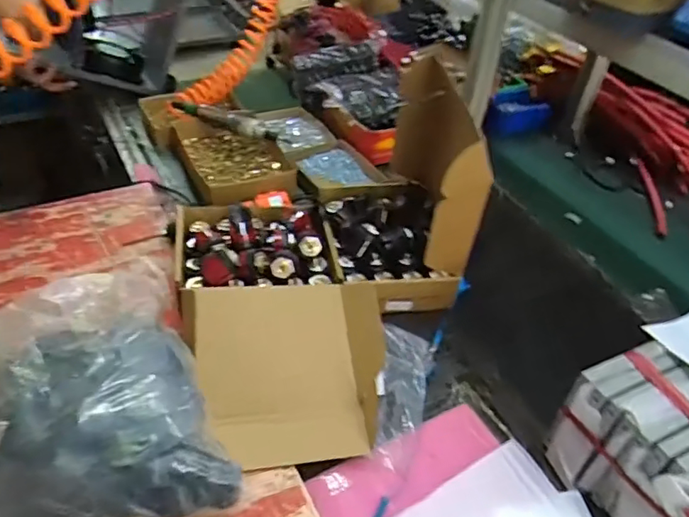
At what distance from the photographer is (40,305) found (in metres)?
0.67

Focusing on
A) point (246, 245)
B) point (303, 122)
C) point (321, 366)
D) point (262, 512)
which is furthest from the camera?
point (303, 122)

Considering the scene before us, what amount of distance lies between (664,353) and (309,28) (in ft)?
3.72

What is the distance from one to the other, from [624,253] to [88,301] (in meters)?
0.94

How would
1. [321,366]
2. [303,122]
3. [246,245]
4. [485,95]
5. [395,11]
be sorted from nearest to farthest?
[321,366]
[246,245]
[485,95]
[303,122]
[395,11]

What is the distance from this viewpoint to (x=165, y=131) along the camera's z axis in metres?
1.23

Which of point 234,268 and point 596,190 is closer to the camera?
point 234,268

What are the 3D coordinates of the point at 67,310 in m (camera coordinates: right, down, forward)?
(-0.325, 0.061, 0.666)

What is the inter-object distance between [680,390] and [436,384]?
1.020 feet

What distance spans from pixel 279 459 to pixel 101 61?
1132mm

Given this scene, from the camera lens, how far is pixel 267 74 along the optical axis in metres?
1.74

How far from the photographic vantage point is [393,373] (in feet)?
2.54

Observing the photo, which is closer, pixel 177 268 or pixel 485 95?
pixel 177 268

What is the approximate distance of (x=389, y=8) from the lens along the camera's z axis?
6.170ft

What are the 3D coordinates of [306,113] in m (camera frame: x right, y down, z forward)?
(-0.095, -0.357, 1.401)

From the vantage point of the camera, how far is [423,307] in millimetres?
896

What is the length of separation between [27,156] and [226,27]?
1066 mm

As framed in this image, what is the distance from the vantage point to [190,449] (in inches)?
23.08

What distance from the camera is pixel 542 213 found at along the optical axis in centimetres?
124.6

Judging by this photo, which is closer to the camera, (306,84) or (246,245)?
(246,245)

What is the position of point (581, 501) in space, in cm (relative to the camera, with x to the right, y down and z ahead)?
(28.1, 28.7, 67.3)

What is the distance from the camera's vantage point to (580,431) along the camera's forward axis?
2.232 feet

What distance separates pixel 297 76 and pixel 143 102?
1.196 ft
